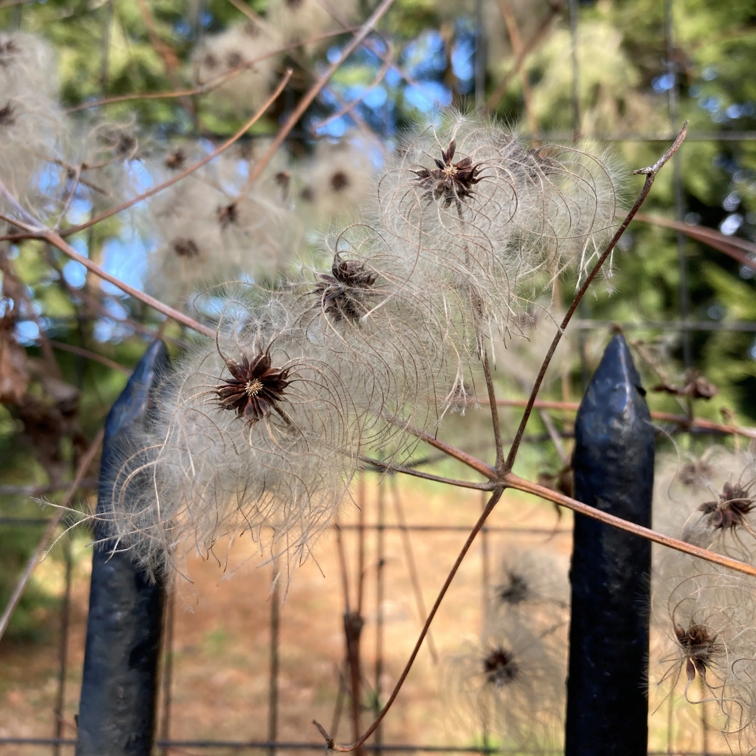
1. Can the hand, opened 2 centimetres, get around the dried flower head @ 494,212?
no
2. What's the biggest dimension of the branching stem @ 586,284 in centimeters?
7.3 centimetres
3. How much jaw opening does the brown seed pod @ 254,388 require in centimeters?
1.4 centimetres
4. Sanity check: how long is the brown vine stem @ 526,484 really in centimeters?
13.7 centimetres
